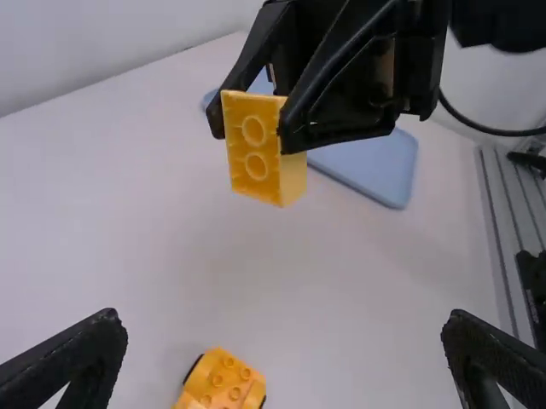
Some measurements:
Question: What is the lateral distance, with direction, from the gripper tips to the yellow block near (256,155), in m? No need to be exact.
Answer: Left 0.01 m

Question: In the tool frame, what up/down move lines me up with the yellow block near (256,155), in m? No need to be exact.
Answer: Up 0.03 m

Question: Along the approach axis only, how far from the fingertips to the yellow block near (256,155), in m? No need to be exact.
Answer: Approximately 0.06 m

